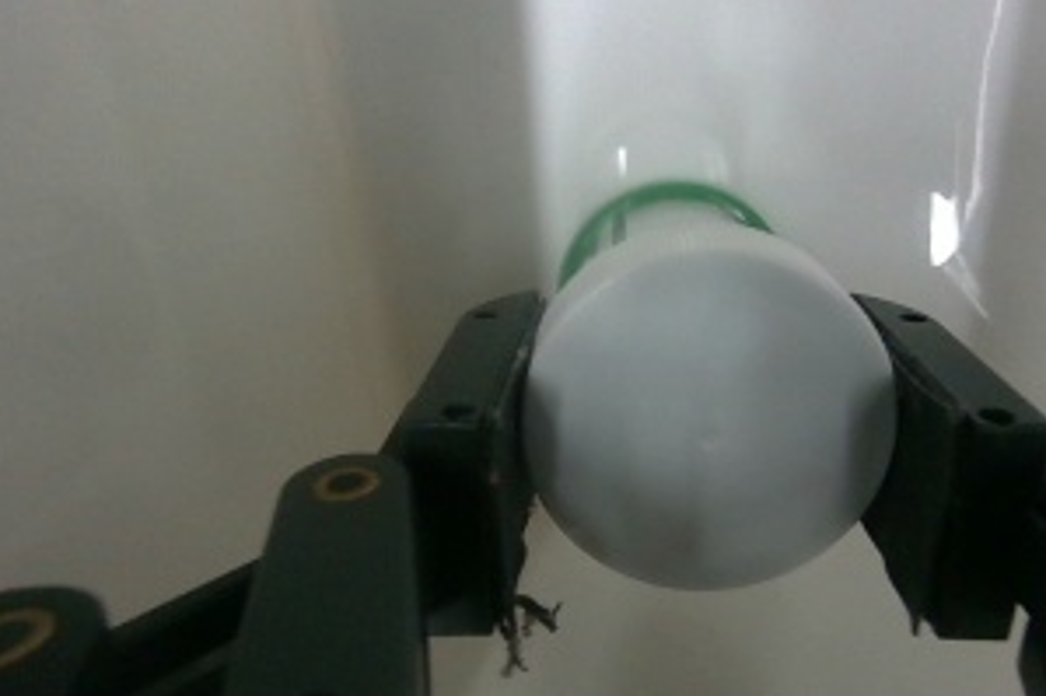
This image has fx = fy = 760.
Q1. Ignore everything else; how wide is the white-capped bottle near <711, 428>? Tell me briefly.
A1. Around 41 mm across.

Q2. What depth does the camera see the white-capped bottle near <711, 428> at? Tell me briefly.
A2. 81 mm, roughly.

